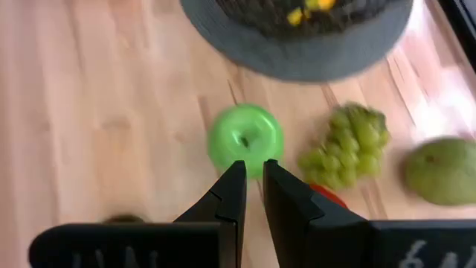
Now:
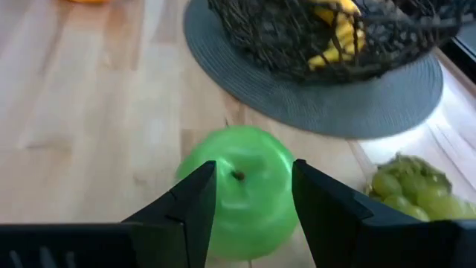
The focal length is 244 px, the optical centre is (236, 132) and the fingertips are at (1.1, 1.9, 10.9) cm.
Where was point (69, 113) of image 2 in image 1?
[116, 96]
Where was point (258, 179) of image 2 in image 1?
[257, 142]
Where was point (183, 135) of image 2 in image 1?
[200, 100]
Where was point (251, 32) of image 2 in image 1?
[243, 0]
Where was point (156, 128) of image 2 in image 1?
[180, 98]
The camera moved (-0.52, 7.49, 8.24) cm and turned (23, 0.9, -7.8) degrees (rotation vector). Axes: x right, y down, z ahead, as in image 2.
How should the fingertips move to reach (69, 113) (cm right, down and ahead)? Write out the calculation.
Match in image 1: (116, 96)
Lens distortion: small
With the camera's turn undone = (116, 96) rotated by (-23, -0.9, 7.8) degrees = (109, 178)
Shift in y = 178 − 113 = 65 px
Pixels from centre = 178 − 132 = 46 px
Depth = (focal length × move down − pixels from centre × move ahead) ÷ shift = (244 × 7.49 − 46 × 8.24) ÷ 65 = (1827.56 − 379.04) ÷ 65 = 1448.52 ÷ 65 = 22.3 cm
Right of the camera ≈ -15.5 cm
Down from the camera ≈ -1.7 cm
Offset = (right, down, depth) − fingertips = (-15.5, -1.7, 22.3) − (1.1, 1.9, 10.9) = (-16.6, -3.6, 11.4) cm
If I closed now, would that point be between the fingertips? no
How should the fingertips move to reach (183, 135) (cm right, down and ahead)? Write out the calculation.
Match in image 1: (200, 100)
Lens distortion: small
With the camera's turn undone = (200, 100) rotated by (-23, -0.9, 7.8) degrees = (193, 194)
Shift in y = 194 − 135 = 59 px
Pixels from centre = 194 − 132 = 62 px
Depth = (focal length × move down − pixels from centre × move ahead) ÷ shift = (244 × 7.49 − 62 × 8.24) ÷ 59 = (1827.56 − 510.88) ÷ 59 = 1316.68 ÷ 59 = 22.3 cm
Right of the camera = (x − centre x) × depth ÷ focal length = (183 − 236) × 22.3 ÷ 244 = -4.8 cm
Down from the camera = (y − centre y) × depth ÷ focal length = (135 − 132) × 22.3 ÷ 244 = 0.3 cm
Offset = (right, down, depth) − fingertips = (-4.8, 0.3, 22.3) − (1.1, 1.9, 10.9) = (-5.9, -1.6, 11.4) cm
If I closed now, would that point be between the fingertips? no
